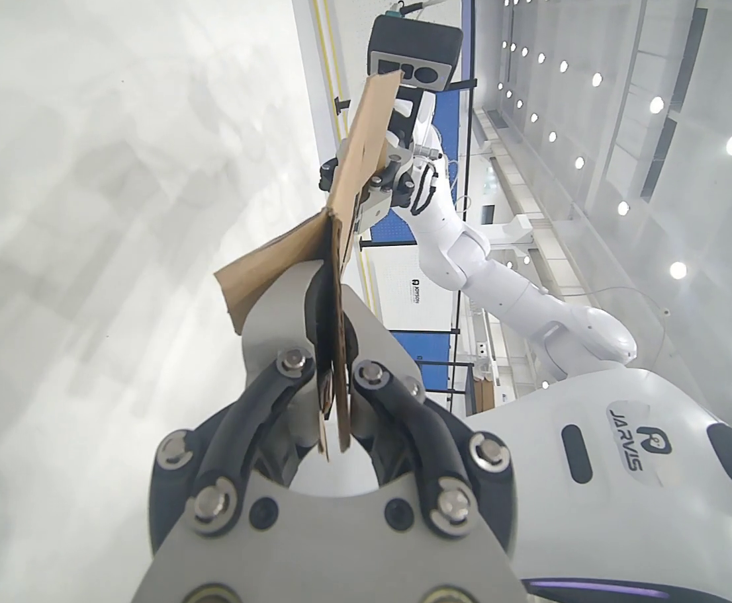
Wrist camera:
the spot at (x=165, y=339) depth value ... 10.2 in.
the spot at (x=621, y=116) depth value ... 170.3 in.
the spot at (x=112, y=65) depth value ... 7.6 in.
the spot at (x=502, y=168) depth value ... 253.0 in.
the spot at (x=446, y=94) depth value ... 98.3 in.
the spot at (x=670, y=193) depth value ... 150.5 in.
